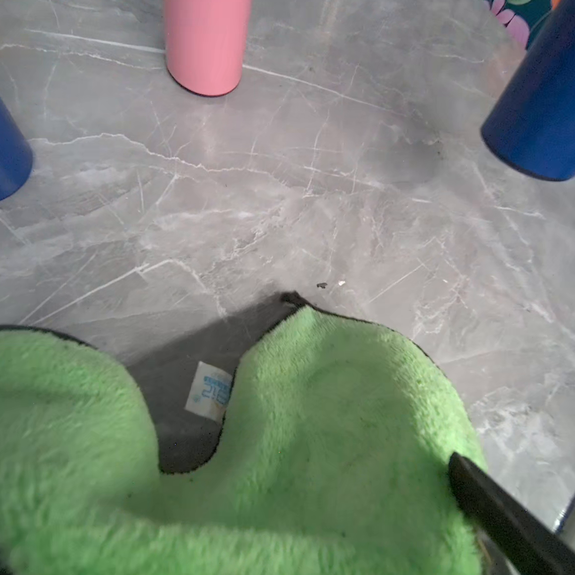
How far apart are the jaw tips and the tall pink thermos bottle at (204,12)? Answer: approx. 10.8 inches
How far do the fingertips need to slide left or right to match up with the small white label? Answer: left by 2.0 inches
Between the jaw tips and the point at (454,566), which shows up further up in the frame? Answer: the jaw tips
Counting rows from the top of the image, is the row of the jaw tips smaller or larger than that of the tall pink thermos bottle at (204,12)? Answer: larger
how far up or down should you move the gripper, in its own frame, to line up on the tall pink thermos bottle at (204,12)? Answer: up by 5.6 inches
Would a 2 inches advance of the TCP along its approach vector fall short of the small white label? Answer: yep
